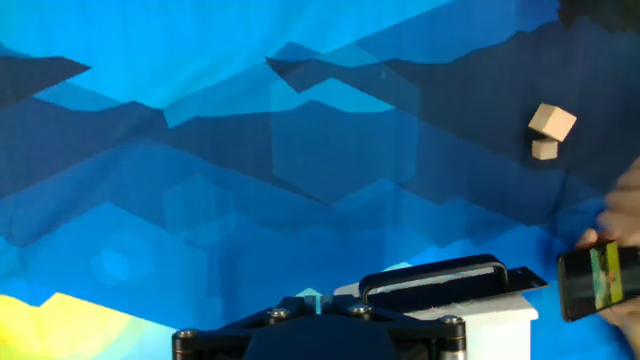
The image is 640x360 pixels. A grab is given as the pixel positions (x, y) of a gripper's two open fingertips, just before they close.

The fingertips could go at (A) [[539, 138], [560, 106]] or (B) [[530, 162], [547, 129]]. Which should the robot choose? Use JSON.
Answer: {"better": "A", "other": "finger_hits_object"}

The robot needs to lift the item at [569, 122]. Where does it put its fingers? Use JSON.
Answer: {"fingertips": [[522, 105], [573, 132]]}

